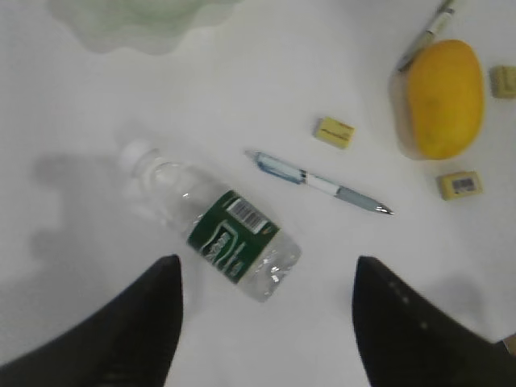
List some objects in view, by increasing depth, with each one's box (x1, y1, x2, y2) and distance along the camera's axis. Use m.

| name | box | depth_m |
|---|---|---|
| plastic bottle | [121, 140, 301, 302] | 0.304 |
| yellow mango | [408, 40, 484, 160] | 0.349 |
| small yellow block | [439, 172, 483, 200] | 0.368 |
| grey pen | [246, 151, 393, 214] | 0.372 |
| small yellow block | [314, 117, 355, 149] | 0.378 |
| small yellow block | [491, 66, 516, 99] | 0.399 |
| grey pen | [397, 0, 464, 72] | 0.411 |

